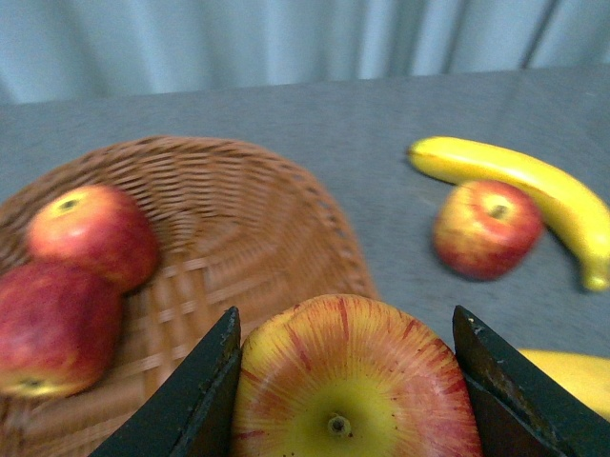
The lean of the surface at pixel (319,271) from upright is 26°.
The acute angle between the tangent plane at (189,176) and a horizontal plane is 68°.
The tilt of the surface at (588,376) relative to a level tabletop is 13°.
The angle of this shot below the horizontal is 48°.
